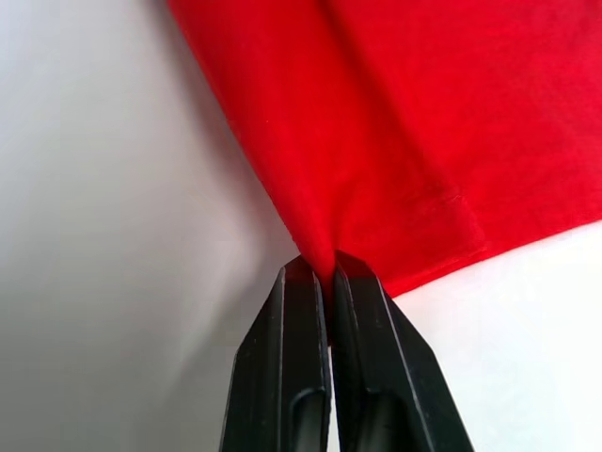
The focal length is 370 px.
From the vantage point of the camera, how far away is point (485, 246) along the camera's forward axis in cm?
11.3

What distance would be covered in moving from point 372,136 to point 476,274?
54 mm

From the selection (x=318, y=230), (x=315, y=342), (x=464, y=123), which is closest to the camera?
(x=315, y=342)

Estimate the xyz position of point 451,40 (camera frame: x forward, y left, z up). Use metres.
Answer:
(0.137, -0.056, 0.068)

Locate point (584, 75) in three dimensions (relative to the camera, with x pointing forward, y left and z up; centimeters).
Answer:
(14.8, -11.6, 6.0)

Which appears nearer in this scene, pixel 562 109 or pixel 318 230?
pixel 318 230

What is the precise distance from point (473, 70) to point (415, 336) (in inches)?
4.47

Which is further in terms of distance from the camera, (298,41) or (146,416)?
(298,41)

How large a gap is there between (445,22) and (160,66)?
106 millimetres

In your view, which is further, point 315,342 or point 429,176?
point 429,176

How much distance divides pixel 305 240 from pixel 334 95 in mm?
56

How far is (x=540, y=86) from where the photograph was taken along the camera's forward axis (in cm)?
14.2

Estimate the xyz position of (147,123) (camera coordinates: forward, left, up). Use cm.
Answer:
(10.7, 4.5, 2.9)

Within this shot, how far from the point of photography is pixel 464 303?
11.0 centimetres

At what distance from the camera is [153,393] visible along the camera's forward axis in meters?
0.084

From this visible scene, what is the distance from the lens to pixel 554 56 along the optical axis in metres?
0.148

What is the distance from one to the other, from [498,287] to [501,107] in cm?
6.6

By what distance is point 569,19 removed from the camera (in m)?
0.157

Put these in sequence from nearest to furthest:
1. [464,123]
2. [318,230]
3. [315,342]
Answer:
[315,342], [318,230], [464,123]

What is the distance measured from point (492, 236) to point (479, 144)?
1.30 inches

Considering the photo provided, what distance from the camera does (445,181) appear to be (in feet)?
0.370

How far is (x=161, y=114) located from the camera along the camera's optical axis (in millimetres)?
108

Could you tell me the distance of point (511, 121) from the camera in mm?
132
